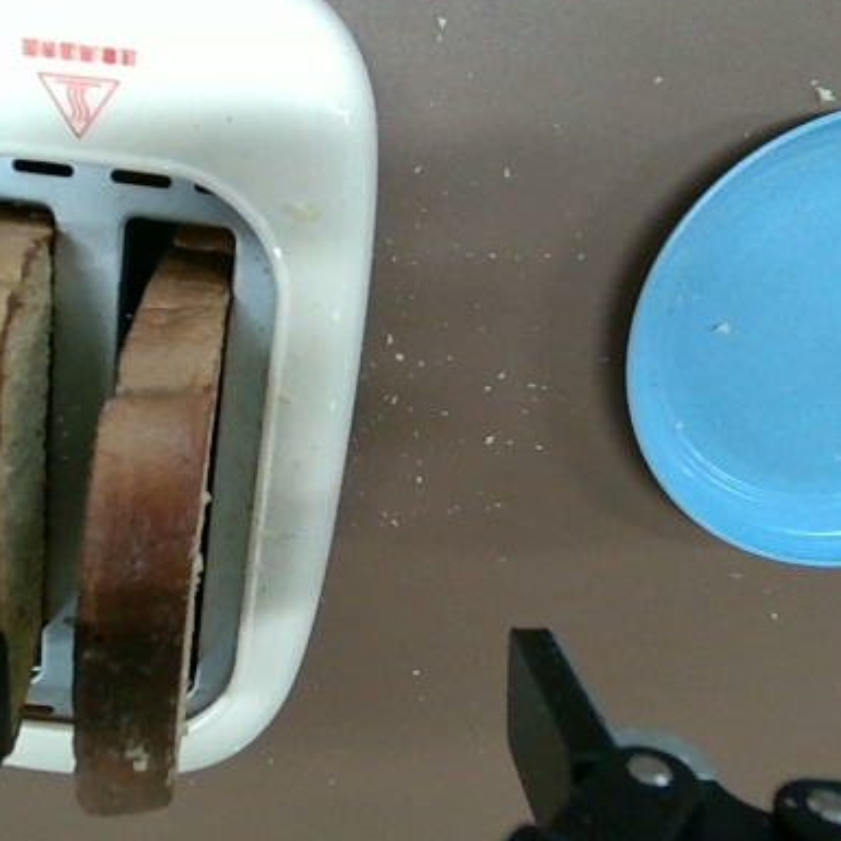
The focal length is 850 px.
1. How far should the fingers shift up or down, in the wrist frame, to be in line with the blue plate near <820, 337>? Roughly is fine.
up: 40 mm
2. After a 400 mm push forward along its pointing axis, is the end effector still shy of the blue plate near <820, 337>?
nope
3. left or right for the blue plate near <820, 337>
right
